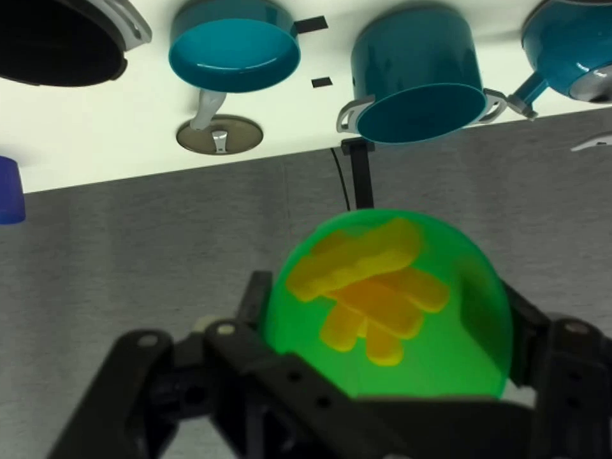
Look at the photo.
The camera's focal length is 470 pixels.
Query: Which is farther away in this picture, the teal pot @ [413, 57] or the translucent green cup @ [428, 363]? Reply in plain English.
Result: Seen from the camera, of the teal pot @ [413, 57] and the translucent green cup @ [428, 363] the further one is the teal pot.
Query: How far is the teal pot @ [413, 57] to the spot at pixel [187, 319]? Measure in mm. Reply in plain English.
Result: Measured point to point, the teal pot @ [413, 57] and the spot at pixel [187, 319] are 856 mm apart.
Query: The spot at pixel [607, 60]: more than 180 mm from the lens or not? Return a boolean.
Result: true
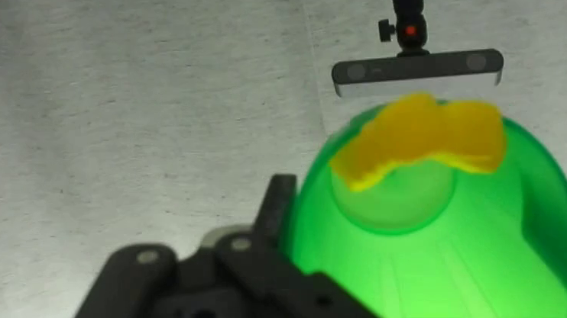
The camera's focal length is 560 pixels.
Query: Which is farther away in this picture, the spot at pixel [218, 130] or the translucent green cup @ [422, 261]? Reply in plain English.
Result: Seen from the camera, of the spot at pixel [218, 130] and the translucent green cup @ [422, 261] the further one is the spot at pixel [218, 130].
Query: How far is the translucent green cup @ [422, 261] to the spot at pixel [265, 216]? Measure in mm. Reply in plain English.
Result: Measured point to point, the translucent green cup @ [422, 261] and the spot at pixel [265, 216] are 54 mm apart.
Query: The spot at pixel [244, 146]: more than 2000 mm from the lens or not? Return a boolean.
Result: false
